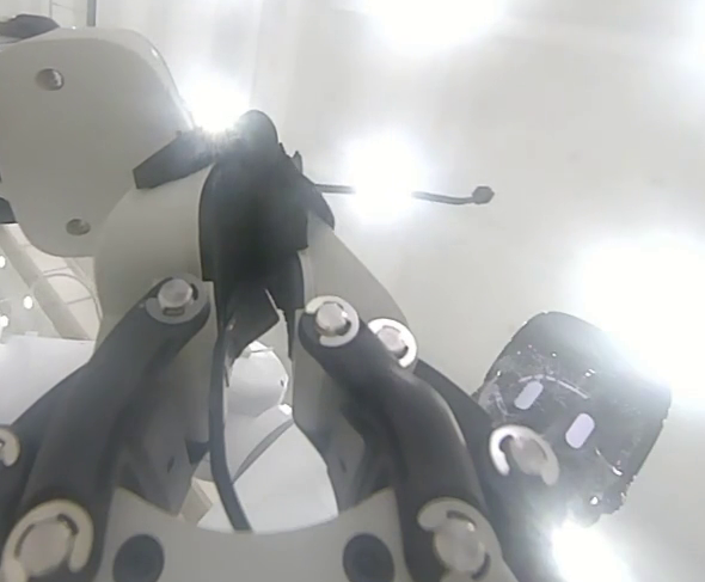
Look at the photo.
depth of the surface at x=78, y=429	7.3 centimetres.
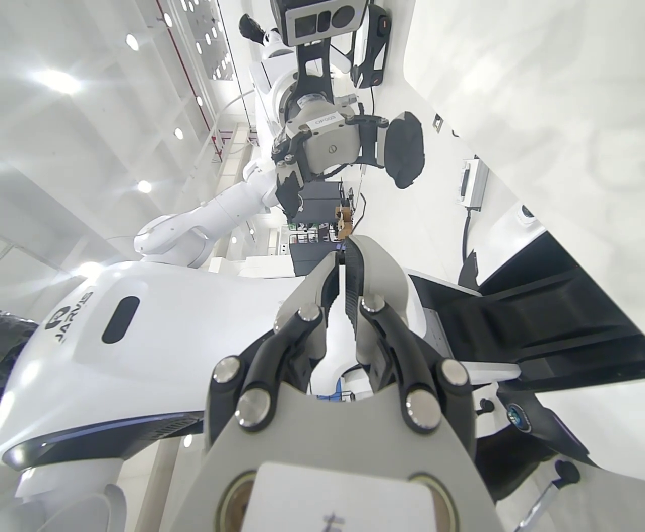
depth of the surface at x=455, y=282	145.6 centimetres.
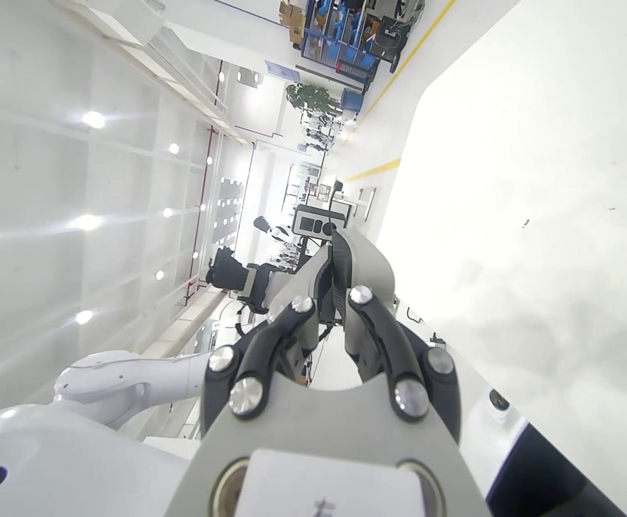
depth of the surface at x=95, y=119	380.2 centimetres.
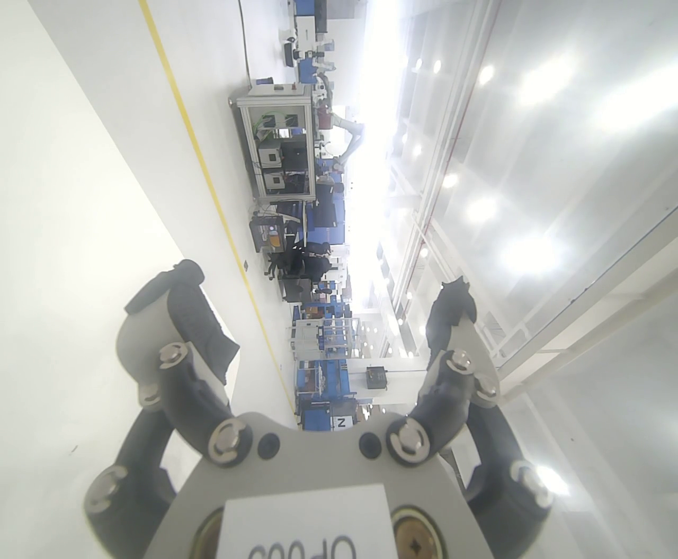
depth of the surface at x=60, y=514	29.3 centimetres.
